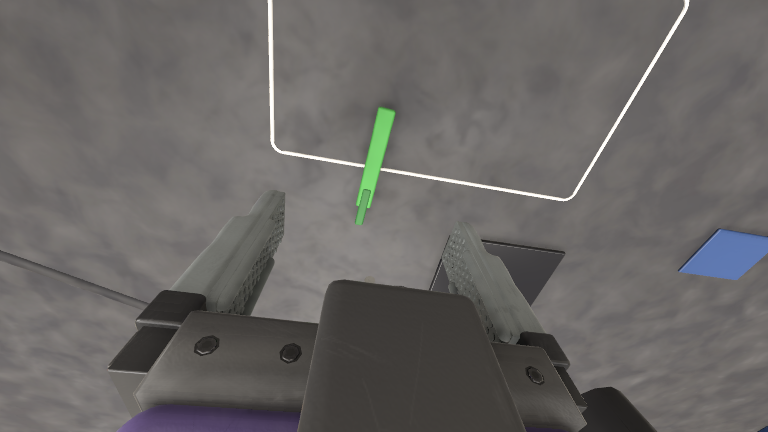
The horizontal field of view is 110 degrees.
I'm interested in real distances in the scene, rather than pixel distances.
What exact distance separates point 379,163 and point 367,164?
0.010 m

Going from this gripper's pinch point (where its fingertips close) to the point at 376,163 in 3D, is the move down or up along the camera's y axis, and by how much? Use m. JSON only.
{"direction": "up", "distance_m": 0.051}

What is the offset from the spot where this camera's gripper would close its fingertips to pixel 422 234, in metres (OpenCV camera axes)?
(0.047, 0.012, 0.120)

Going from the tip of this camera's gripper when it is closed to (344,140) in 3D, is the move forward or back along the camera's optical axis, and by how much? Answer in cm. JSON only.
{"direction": "forward", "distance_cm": 6.9}

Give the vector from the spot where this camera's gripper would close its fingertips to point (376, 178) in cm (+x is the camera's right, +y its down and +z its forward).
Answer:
(0.2, -3.9, 8.1)

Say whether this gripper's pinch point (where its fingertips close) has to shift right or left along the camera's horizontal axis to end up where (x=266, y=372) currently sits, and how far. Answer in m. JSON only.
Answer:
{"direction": "left", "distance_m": 0.016}

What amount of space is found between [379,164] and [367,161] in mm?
10

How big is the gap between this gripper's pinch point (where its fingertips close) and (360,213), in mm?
100

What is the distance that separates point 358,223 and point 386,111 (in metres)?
0.105

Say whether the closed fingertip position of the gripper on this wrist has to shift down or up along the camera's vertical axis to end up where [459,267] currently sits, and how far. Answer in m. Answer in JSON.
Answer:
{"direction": "down", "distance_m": 0.020}

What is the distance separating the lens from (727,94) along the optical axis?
21.7 cm

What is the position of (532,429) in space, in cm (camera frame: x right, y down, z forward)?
(3.3, 4.7, 6.0)

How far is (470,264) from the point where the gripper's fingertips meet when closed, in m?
0.060

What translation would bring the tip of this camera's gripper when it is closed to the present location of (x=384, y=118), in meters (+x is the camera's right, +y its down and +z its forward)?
(0.009, -0.082, 0.054)

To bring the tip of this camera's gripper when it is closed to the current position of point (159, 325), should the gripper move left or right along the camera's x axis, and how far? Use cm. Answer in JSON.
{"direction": "left", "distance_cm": 5.0}

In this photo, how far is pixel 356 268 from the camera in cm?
29.9

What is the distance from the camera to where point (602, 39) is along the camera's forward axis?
196 mm

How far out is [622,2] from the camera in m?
0.185

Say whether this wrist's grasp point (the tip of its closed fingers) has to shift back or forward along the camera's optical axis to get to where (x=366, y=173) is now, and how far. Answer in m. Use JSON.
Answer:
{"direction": "forward", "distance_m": 0.079}

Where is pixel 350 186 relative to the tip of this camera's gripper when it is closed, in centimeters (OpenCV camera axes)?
(-2.2, -3.3, 9.1)
